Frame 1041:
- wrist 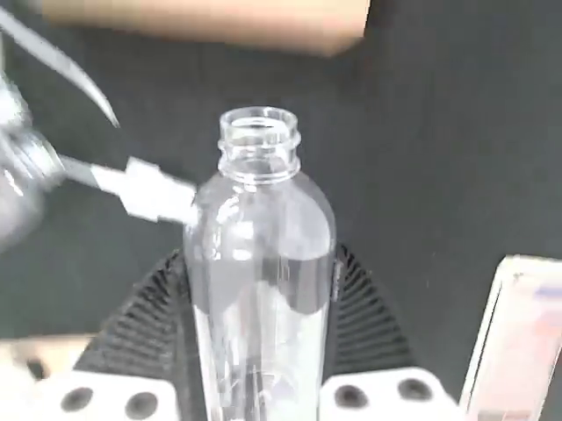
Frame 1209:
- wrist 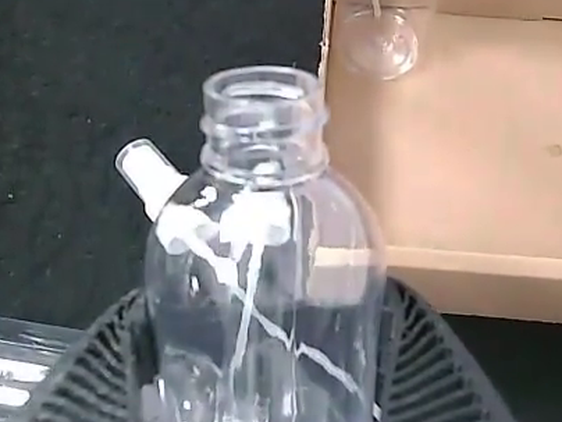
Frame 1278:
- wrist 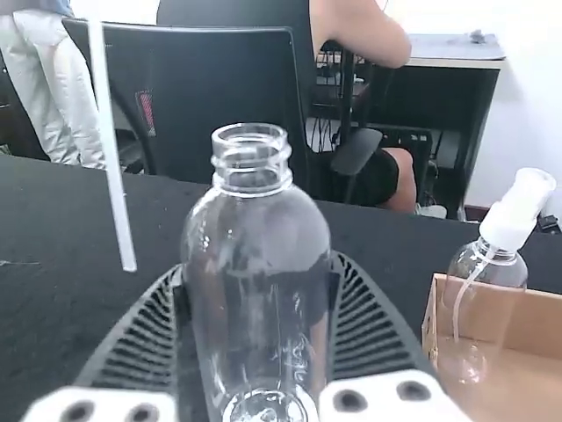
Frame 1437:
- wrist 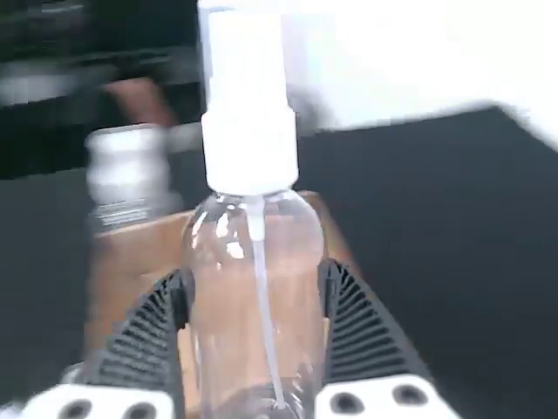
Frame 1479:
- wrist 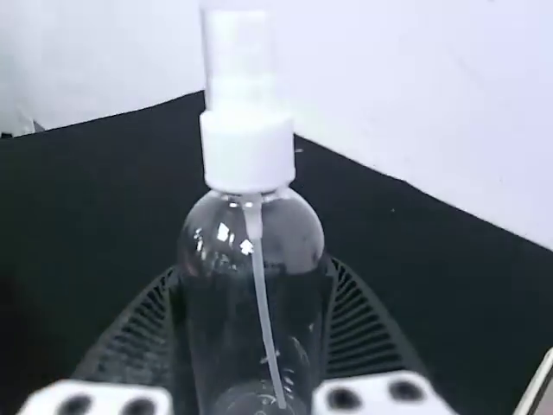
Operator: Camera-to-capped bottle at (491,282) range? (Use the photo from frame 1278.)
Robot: Its depth is about 241 mm.
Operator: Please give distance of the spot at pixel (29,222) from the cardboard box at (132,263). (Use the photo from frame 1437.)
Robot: I get 117 mm.
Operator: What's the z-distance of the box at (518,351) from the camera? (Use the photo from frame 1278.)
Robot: It's 282 mm away.
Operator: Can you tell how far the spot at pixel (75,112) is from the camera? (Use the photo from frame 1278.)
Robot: 1538 mm.
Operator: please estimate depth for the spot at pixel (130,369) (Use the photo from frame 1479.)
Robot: It's roughly 84 mm from the lens.
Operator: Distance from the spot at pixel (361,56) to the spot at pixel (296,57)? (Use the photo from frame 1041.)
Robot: Looks like 39 mm.
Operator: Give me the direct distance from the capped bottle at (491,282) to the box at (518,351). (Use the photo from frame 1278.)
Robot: Straight line: 81 mm.
